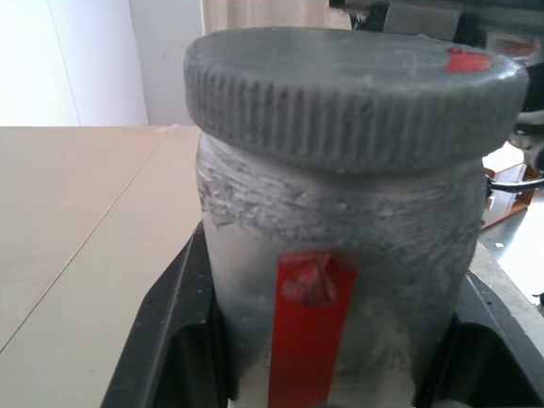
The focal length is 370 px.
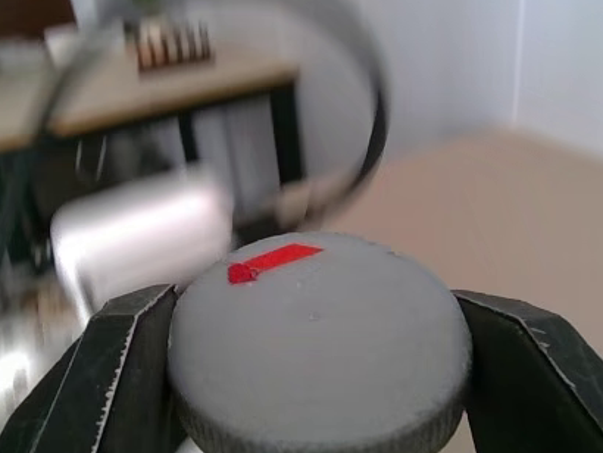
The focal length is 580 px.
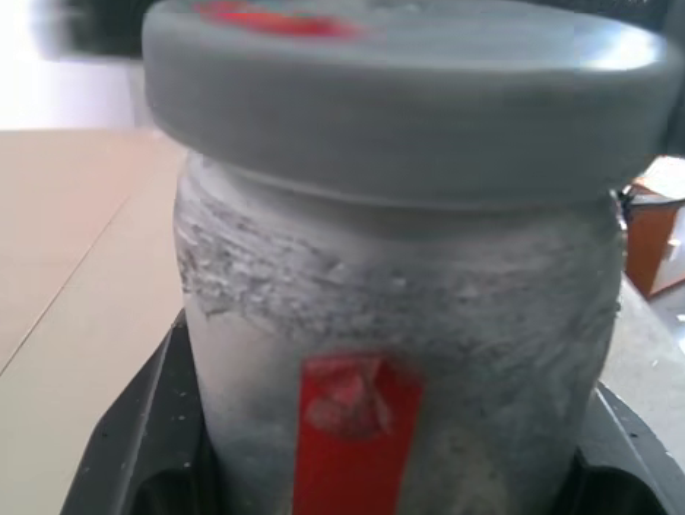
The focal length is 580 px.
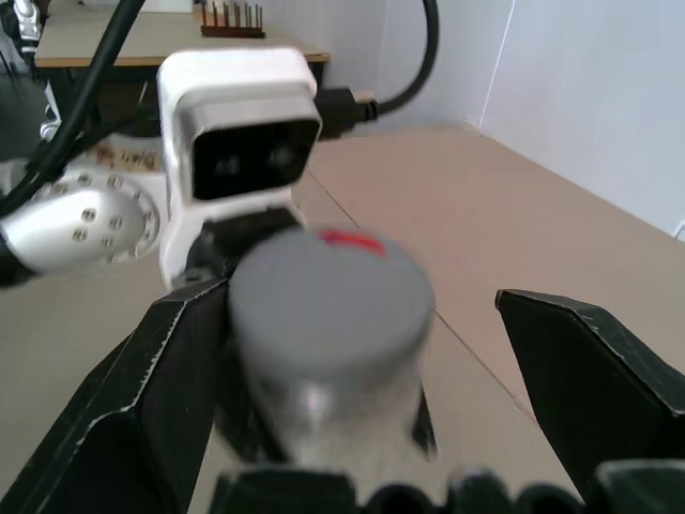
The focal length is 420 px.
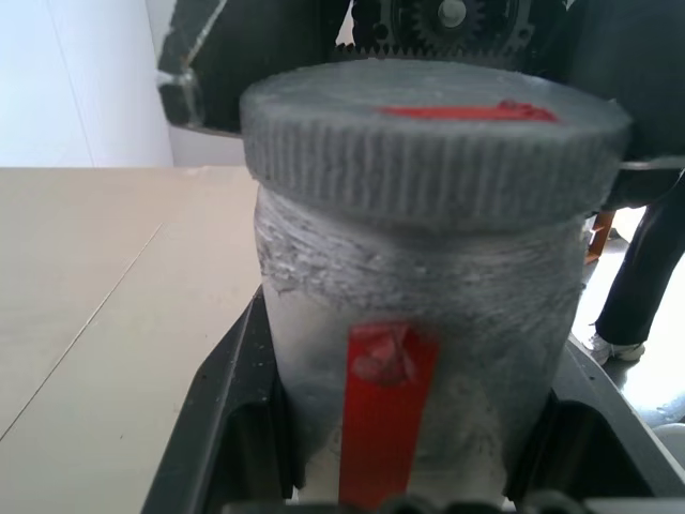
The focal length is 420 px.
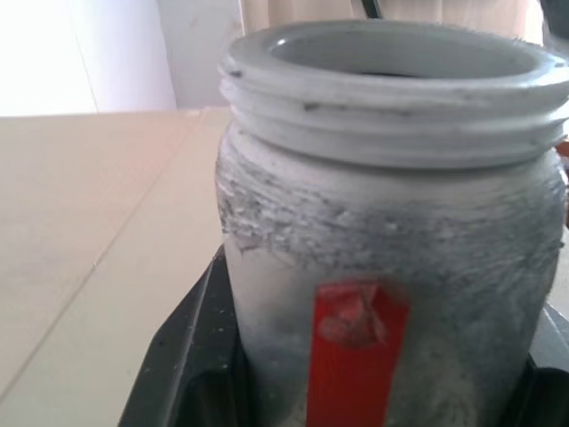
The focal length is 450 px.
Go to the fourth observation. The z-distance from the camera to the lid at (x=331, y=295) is 0.091 m.
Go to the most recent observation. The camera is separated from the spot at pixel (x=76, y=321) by 0.309 m.
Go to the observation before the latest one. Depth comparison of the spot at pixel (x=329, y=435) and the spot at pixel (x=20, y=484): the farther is the spot at pixel (x=20, y=484).
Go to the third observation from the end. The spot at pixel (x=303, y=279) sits 0.095 m from the camera.
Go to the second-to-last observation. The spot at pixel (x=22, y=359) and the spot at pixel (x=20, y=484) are 0.110 m apart.
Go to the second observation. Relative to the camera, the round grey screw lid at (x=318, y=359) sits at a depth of 0.085 m.
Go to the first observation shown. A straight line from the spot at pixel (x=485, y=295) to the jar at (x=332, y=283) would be 0.031 m long.
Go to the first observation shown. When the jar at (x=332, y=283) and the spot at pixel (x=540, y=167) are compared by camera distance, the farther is the spot at pixel (x=540, y=167).
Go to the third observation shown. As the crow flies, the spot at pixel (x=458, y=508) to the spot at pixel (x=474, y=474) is 0.004 m.
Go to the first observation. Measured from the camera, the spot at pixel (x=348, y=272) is 0.059 m away.
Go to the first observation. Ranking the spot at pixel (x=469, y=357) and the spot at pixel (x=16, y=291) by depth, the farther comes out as the spot at pixel (x=16, y=291).
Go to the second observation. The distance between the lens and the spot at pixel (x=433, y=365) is 0.084 m.
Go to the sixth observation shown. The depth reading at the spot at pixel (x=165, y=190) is 0.473 m.
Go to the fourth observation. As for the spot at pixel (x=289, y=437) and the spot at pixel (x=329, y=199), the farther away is the spot at pixel (x=329, y=199).
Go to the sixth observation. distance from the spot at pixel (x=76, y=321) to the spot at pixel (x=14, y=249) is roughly 0.134 m
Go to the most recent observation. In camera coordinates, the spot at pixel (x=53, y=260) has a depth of 0.375 m.
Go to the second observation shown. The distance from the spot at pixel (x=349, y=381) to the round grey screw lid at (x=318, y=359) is 0.006 m.
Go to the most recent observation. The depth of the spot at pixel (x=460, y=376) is 0.056 m.
